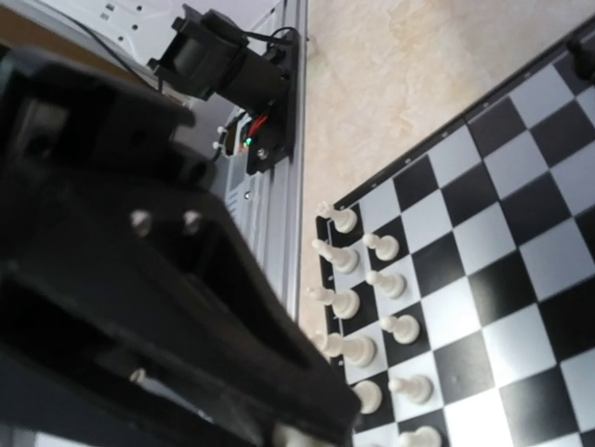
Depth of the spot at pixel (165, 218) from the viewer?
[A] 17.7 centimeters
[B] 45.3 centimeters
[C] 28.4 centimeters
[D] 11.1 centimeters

D

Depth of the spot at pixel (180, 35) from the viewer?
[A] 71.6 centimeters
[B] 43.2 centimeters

B

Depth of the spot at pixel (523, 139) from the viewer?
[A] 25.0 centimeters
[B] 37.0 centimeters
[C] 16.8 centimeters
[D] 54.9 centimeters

A

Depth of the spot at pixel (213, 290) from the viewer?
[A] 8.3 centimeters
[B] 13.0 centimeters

B

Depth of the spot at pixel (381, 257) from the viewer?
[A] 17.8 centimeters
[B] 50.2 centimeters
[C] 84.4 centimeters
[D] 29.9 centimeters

D

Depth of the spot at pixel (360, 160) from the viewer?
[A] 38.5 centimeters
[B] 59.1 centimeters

A

